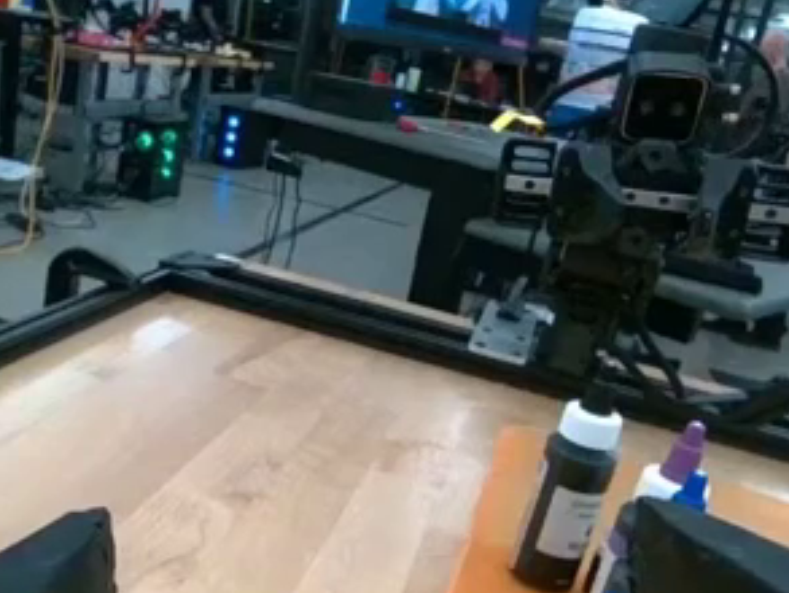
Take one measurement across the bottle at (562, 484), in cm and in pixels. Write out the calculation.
Actual span: about 3.2 cm
Edge pixels: (539, 478), (604, 497)
Span in pixels = sqrt((604 - 539)^2 + (497 - 478)^2) = 68 px
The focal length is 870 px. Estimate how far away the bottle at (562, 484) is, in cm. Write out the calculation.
Distance = focal length * actual span / span in pixels = 870 * 3.2 / 68 = 40.9 cm
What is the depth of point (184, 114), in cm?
463.8
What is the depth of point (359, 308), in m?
0.80
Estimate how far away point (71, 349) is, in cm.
63.5
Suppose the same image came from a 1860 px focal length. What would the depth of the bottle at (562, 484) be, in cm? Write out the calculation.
Distance = focal length * actual span / span in pixels = 1860 * 3.2 / 68 = 87.5 cm
